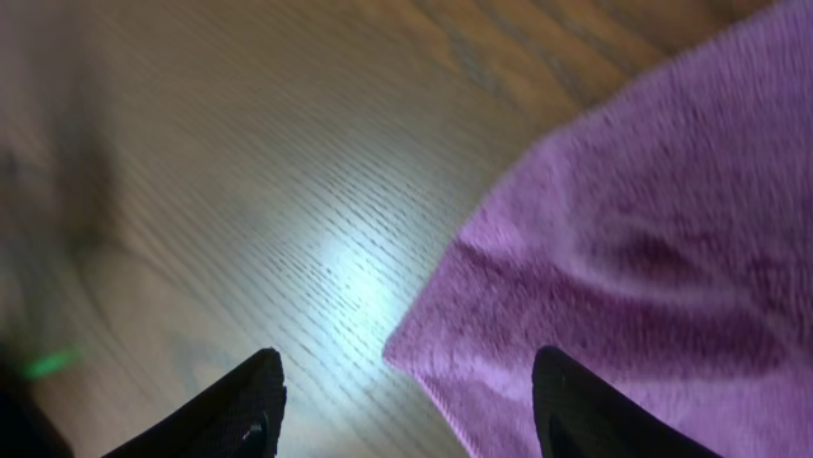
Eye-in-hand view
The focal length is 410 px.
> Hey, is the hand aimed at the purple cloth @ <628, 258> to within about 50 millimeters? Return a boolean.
False
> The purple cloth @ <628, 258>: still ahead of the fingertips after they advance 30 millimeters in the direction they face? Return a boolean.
True
